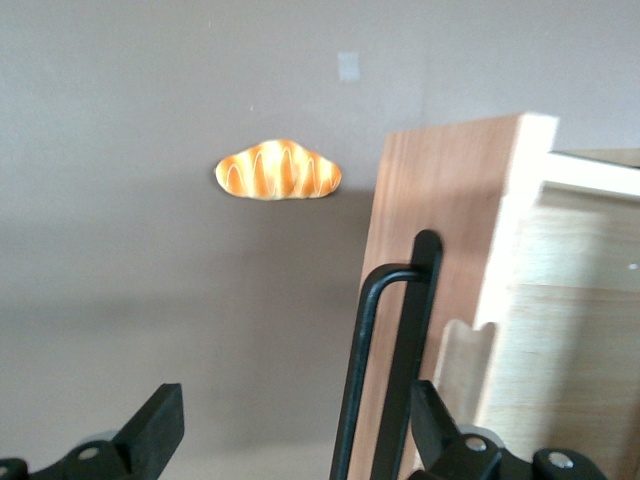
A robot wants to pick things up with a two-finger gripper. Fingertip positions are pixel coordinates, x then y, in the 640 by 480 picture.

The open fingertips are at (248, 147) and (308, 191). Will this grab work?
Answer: No

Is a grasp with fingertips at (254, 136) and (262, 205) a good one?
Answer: Yes

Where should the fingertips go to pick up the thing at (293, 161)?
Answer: [[278, 131], [280, 206]]

